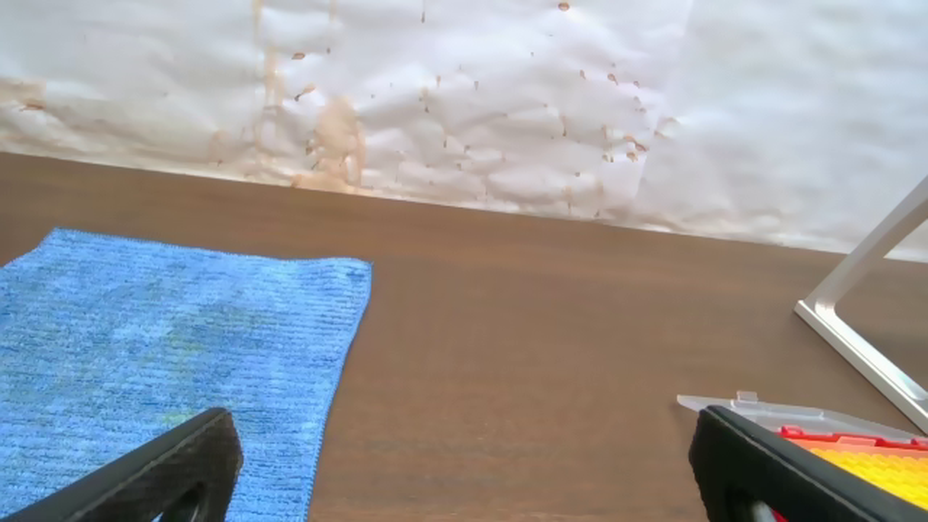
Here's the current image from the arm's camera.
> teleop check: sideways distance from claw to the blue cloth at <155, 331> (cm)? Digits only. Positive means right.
-23.0
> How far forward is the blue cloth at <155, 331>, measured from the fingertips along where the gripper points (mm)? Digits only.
196
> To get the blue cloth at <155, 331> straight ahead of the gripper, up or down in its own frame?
down
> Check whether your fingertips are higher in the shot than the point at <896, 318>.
no
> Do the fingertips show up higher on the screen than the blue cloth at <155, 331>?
no
